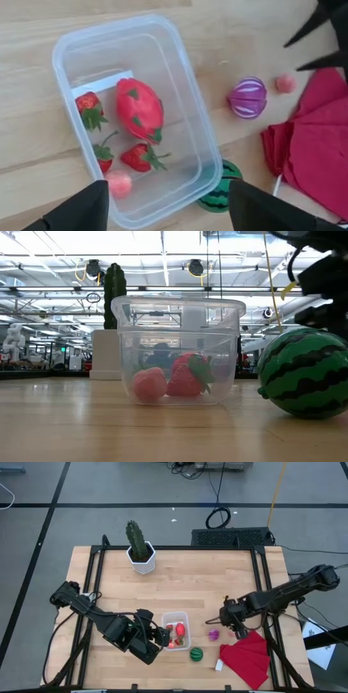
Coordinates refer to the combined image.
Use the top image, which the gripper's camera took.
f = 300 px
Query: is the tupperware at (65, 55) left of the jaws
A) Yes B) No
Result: A
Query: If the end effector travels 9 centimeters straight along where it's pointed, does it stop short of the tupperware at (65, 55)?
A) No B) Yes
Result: B
